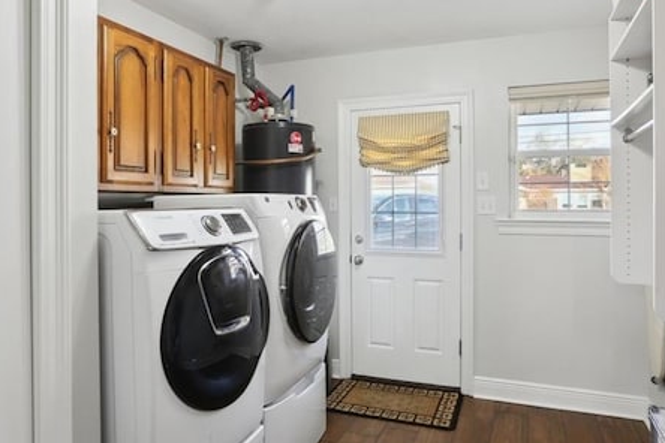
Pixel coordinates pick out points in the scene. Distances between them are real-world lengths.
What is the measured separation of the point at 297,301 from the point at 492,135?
5.49 feet

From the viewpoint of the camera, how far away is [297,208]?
2.28 meters

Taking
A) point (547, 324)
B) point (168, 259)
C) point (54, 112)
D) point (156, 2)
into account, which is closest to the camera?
point (54, 112)

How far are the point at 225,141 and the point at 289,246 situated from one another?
0.94 metres

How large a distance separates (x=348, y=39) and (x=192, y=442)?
240cm

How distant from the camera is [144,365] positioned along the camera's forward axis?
4.56 ft

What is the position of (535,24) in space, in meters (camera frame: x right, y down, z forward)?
(1.20, -1.16, 2.59)

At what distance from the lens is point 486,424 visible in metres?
2.56

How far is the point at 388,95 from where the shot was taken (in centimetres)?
308

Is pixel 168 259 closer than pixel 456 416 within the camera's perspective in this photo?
Yes

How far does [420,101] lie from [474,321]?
1.51 metres

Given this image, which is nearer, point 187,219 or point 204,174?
point 187,219

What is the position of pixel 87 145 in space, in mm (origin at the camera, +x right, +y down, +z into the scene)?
(-701, -218, 1300)

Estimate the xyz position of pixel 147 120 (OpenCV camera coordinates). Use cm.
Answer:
(-87, -48, 214)

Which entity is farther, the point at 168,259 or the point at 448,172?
the point at 448,172

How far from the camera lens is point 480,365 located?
292 cm

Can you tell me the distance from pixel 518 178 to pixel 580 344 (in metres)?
1.08

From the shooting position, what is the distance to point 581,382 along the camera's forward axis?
271 centimetres

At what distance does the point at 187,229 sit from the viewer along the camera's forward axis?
1545mm

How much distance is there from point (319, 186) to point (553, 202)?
5.15 ft

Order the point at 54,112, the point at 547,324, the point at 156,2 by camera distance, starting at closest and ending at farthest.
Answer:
the point at 54,112
the point at 156,2
the point at 547,324

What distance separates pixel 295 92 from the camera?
332cm

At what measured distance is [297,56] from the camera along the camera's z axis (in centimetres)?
319
